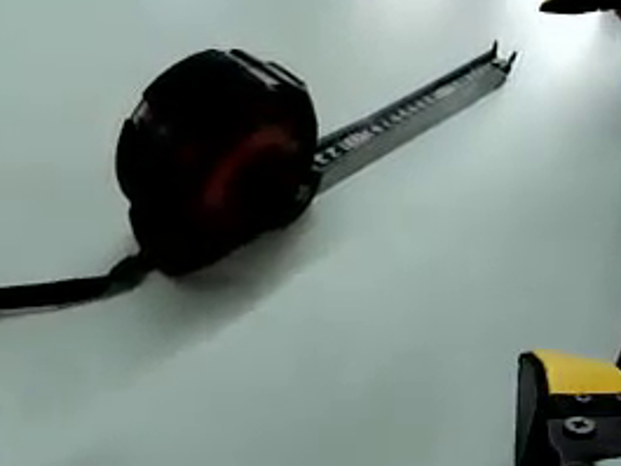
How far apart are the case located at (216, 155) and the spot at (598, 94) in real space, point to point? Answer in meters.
0.430 meters.
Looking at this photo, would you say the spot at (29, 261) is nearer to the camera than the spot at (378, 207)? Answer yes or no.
Yes.
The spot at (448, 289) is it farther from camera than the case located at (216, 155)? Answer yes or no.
Yes.
